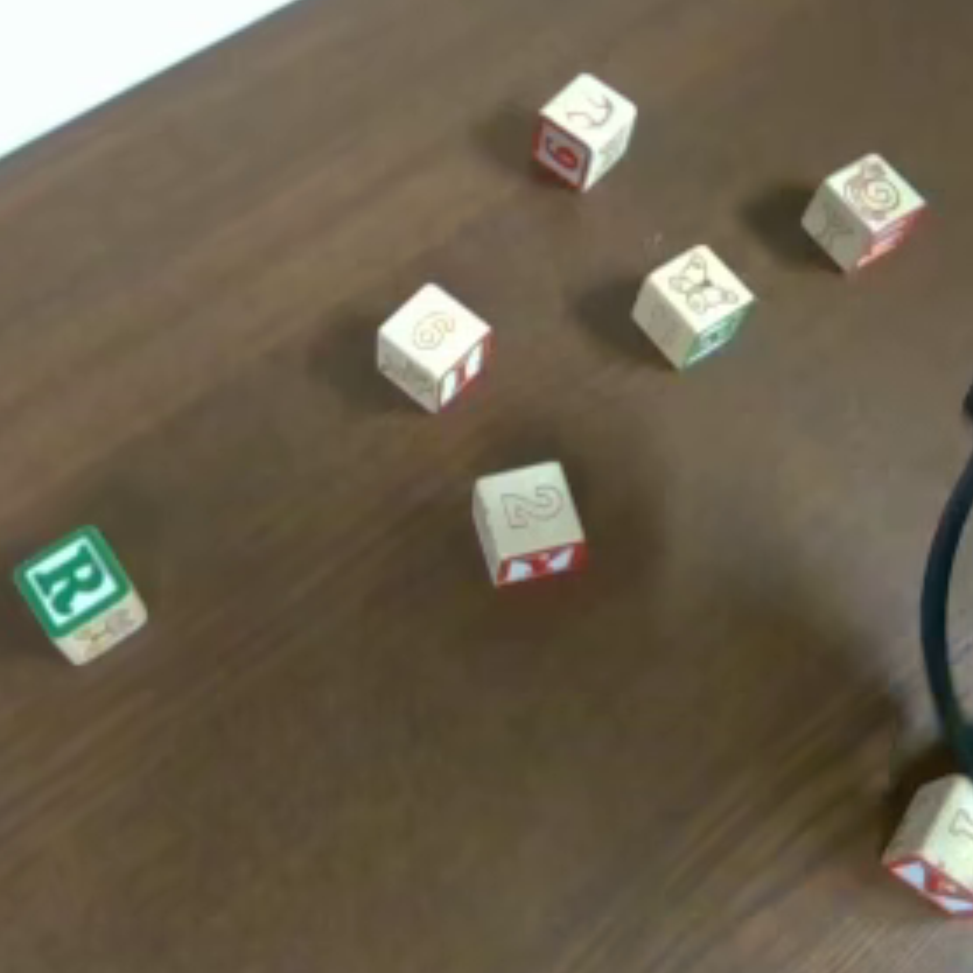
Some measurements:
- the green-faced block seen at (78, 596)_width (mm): 31
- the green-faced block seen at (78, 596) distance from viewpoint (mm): 370
